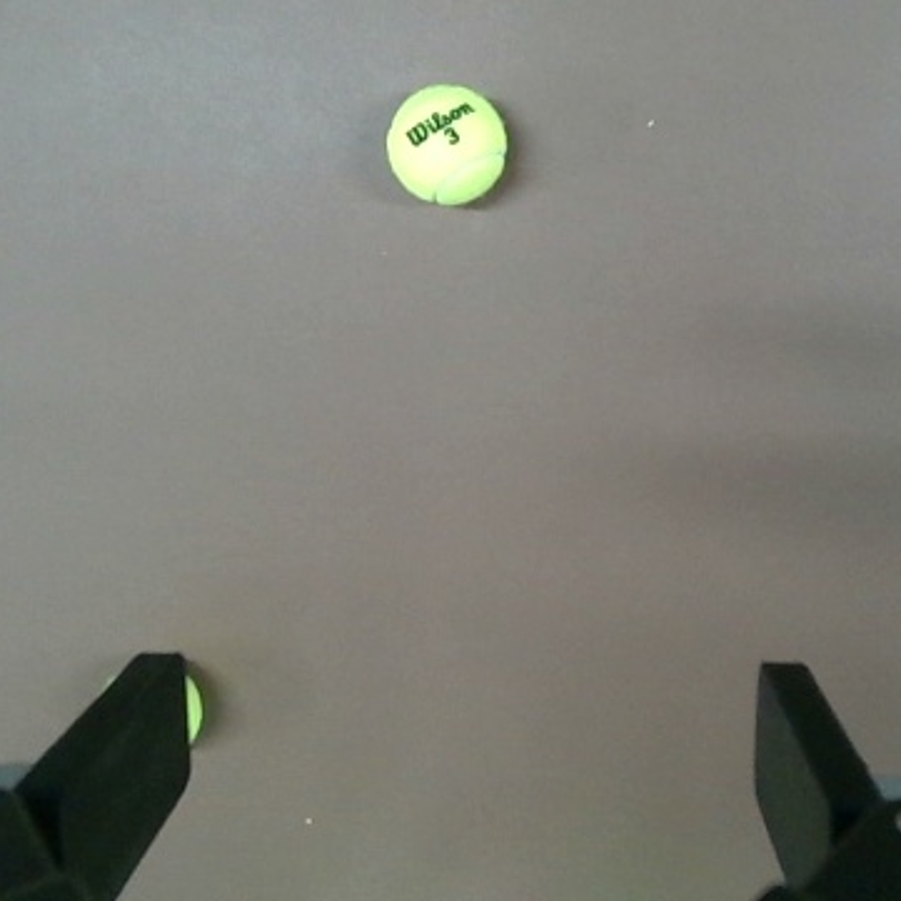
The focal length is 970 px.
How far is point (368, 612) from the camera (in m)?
0.647
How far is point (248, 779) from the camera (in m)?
0.671
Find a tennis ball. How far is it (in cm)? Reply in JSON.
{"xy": [445, 133], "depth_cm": 53.9}
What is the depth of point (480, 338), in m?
0.615
